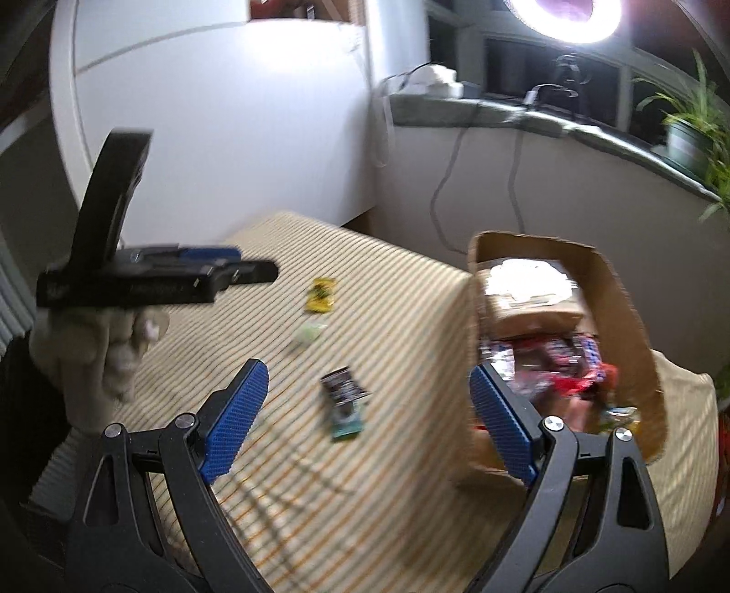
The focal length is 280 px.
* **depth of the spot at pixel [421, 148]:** 584 mm
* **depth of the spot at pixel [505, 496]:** 145 mm
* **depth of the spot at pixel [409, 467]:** 177 mm
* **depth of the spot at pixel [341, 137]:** 587 mm
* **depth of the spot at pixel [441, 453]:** 182 mm
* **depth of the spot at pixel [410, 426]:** 203 mm
